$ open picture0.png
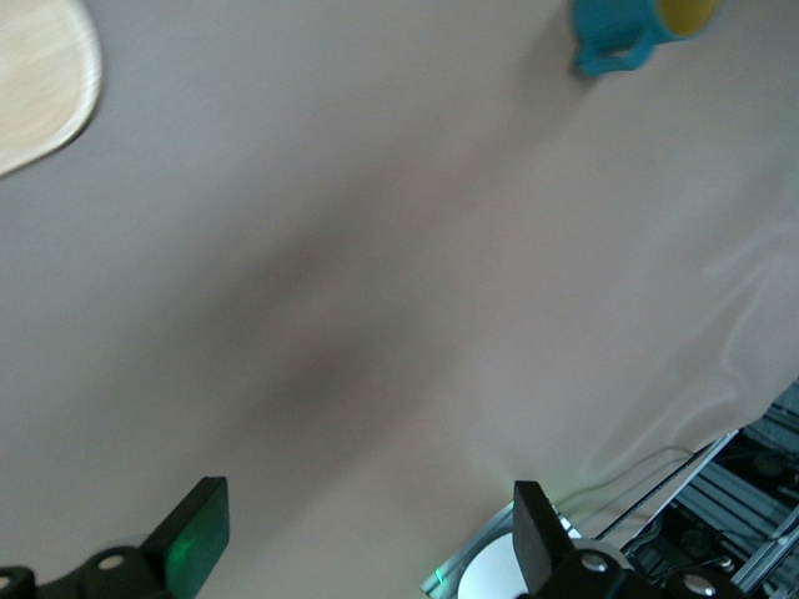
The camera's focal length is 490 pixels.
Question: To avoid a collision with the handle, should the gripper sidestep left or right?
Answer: left

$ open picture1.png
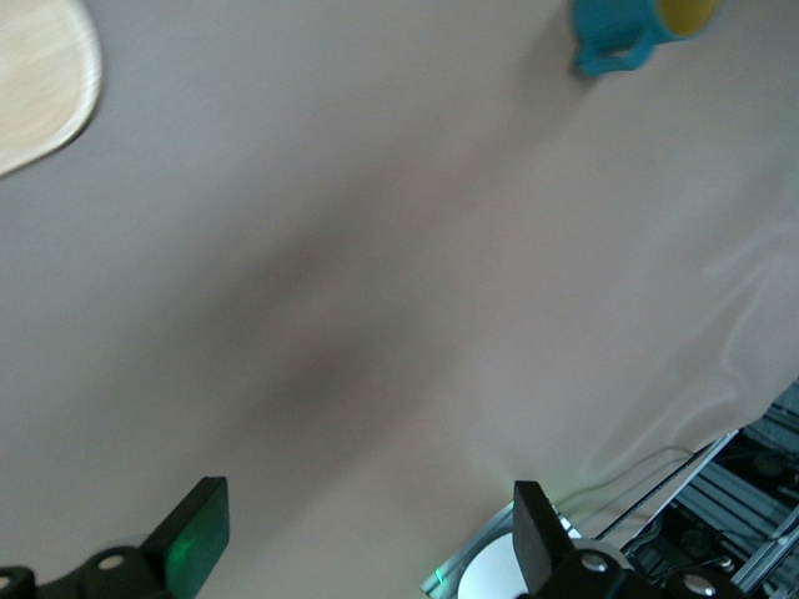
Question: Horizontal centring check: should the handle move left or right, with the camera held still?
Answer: left

